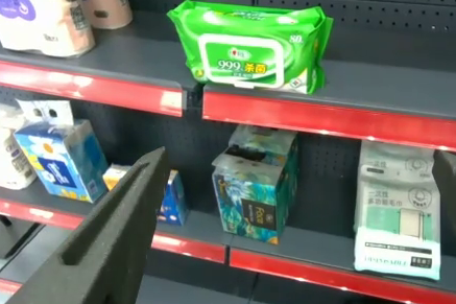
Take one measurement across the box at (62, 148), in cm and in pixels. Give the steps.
Physical size: about 15.7 cm
Edge pixels: (33, 166), (92, 130)
Size in pixels = sqrt((92 - 33)^2 + (166 - 130)^2) = 69 px
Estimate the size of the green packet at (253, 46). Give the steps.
Physical size: about 18.7 cm
Edge pixels: (182, 43), (324, 50)
Size in pixels = sqrt((324 - 182)^2 + (50 - 43)^2) = 142 px
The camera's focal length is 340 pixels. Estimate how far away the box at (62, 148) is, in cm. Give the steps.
Distance = focal length * physical size / size in pixels = 340 * 15.7 / 69 = 77.4 cm
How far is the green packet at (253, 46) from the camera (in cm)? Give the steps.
Distance = focal length * physical size / size in pixels = 340 * 18.7 / 142 = 44.8 cm
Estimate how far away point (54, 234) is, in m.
1.19
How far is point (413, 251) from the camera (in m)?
0.70
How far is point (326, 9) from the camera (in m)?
0.65
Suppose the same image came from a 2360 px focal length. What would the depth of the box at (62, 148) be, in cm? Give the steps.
Distance = focal length * physical size / size in pixels = 2360 * 15.7 / 69 = 537.0 cm
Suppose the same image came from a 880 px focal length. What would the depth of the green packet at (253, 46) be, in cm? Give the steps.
Distance = focal length * physical size / size in pixels = 880 * 18.7 / 142 = 115.9 cm
